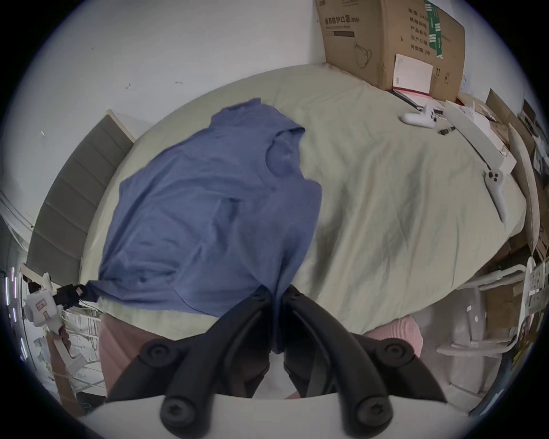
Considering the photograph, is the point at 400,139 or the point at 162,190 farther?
the point at 162,190

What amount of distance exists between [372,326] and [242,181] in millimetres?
282

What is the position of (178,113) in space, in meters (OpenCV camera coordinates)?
(-0.570, -0.632, 0.715)

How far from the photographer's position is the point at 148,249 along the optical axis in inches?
10.00

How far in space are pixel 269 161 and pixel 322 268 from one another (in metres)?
0.20

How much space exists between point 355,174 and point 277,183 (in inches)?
4.91

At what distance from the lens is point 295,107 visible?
0.37m

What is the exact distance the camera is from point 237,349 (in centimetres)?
4.8

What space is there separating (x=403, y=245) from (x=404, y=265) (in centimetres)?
2.6

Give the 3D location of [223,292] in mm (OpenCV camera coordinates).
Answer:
(-58, 82, 166)

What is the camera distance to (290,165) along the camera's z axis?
259mm

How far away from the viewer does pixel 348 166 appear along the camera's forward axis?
23.8 cm

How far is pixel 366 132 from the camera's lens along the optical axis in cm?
26.8

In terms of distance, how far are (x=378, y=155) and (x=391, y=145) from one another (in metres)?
0.05

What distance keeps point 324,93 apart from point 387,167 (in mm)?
350

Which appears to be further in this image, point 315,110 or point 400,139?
point 315,110

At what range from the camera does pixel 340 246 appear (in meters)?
0.19

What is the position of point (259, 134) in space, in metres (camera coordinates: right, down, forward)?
(-0.032, -0.184, 0.320)

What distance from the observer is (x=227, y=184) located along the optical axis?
273mm

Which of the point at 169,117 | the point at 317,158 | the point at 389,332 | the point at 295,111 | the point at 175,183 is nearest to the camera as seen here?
the point at 389,332

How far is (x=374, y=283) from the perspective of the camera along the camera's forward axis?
15.7 cm

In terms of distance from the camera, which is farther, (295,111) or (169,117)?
(169,117)

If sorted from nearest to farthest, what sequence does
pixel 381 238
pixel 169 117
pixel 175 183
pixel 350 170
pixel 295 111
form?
pixel 381 238
pixel 350 170
pixel 175 183
pixel 295 111
pixel 169 117
